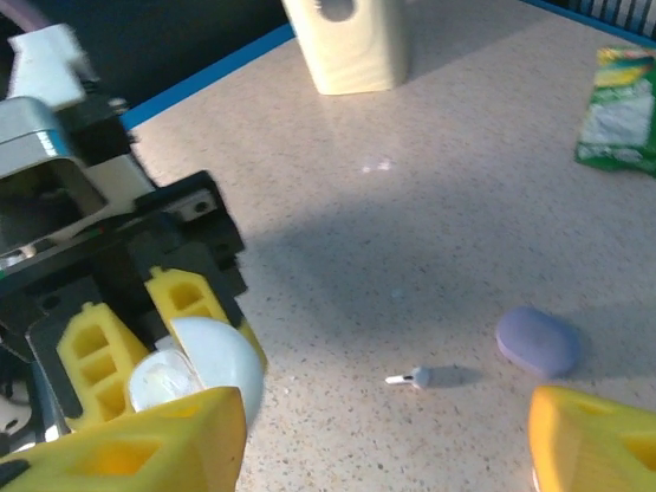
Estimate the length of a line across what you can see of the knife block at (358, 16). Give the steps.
Actual size ≈ 12.9 cm
Edge pixels: (291, 24), (404, 11)
Apparent size = √((404 − 291)² + (24 − 11)²) = 114 px
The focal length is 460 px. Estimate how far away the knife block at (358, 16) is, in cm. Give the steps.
Distance from the camera = focal length × actual size / apparent size = 460 × 12.9 / 114 = 52.1 cm
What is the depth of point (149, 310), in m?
0.208
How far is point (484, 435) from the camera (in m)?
0.321
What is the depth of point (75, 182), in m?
0.140
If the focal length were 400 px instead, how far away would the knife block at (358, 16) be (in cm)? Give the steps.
Distance from the camera = focal length × actual size / apparent size = 400 × 12.9 / 114 = 45.3 cm
